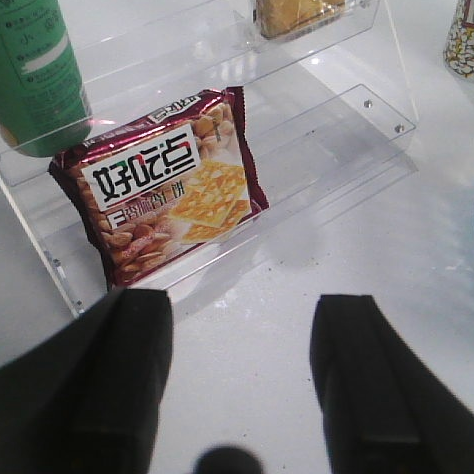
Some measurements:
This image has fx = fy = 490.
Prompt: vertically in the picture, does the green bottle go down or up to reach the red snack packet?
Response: down

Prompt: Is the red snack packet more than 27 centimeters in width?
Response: no

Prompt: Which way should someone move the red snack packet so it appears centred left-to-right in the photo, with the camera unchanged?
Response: right

